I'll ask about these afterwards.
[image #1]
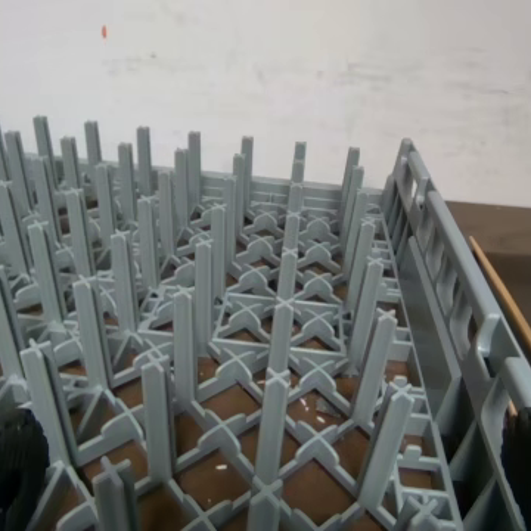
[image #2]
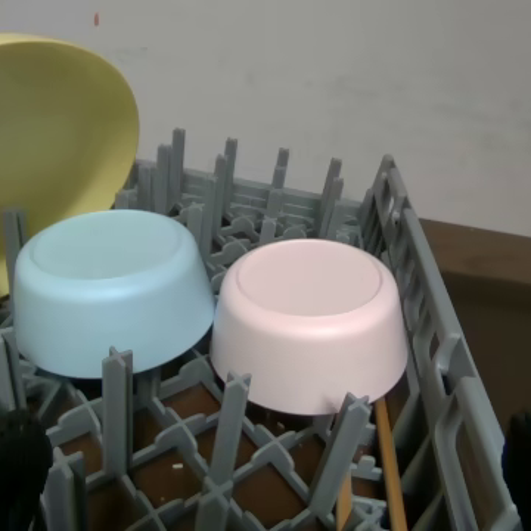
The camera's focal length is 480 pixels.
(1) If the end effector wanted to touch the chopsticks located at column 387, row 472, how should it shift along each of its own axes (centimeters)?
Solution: Right by 6.5 cm, down by 14.5 cm, forward by 11.5 cm
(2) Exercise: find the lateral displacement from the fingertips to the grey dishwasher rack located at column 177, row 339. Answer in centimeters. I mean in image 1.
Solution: Left by 5.0 cm
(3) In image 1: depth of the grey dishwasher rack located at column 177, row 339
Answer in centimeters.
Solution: 26.2 cm
